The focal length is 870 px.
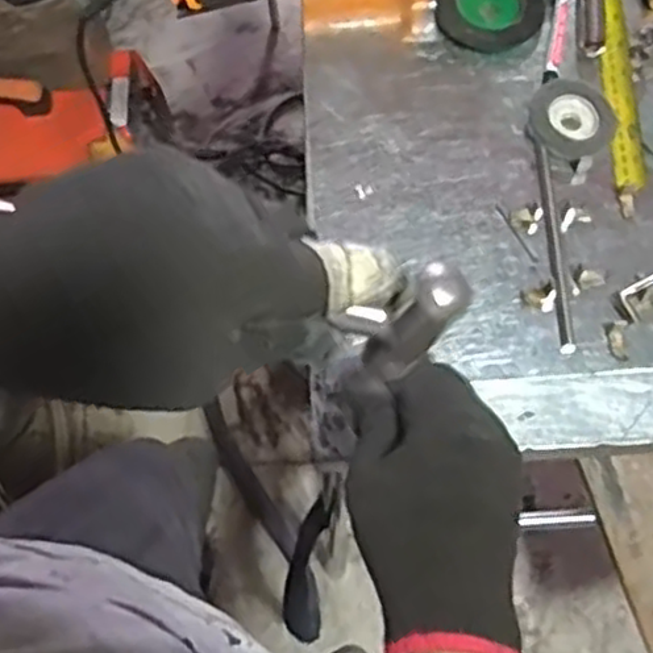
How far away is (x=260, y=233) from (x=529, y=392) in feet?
0.996

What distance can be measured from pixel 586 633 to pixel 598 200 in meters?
0.960

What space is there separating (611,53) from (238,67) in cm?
124.9

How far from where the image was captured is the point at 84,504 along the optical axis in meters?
0.664

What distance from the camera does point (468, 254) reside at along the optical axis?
0.599m

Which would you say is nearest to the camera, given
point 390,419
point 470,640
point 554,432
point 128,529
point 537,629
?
point 470,640

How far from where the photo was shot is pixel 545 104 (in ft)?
2.075

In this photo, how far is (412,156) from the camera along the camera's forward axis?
0.638 m

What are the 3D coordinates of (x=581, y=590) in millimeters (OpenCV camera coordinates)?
(394, 406, 1376)

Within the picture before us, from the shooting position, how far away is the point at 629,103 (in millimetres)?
637

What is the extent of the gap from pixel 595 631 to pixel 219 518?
2.022 feet

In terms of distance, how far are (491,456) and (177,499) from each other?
0.399 meters

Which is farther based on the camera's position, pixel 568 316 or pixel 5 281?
pixel 568 316

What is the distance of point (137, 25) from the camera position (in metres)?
1.791

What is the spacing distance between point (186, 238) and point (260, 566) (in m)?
1.214

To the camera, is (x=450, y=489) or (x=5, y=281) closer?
(x=5, y=281)

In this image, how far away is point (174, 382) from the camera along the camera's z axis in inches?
13.03

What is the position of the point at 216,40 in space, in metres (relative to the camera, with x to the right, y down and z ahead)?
(-0.229, -0.597, 1.790)

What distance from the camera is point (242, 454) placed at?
1.474m

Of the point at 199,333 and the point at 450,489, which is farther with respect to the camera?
the point at 450,489

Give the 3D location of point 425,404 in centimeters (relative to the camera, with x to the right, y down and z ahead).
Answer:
(5.2, 4.0, 45.8)

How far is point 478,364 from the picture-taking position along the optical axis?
0.576m

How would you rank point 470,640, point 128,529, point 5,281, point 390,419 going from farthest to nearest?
point 128,529, point 390,419, point 470,640, point 5,281
